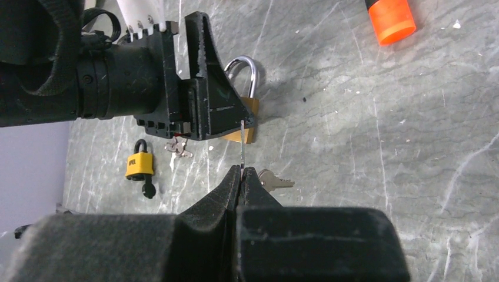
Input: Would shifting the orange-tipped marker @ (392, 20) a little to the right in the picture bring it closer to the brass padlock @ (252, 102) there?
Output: No.
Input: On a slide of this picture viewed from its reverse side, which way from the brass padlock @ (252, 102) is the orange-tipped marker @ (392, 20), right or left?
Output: Left.
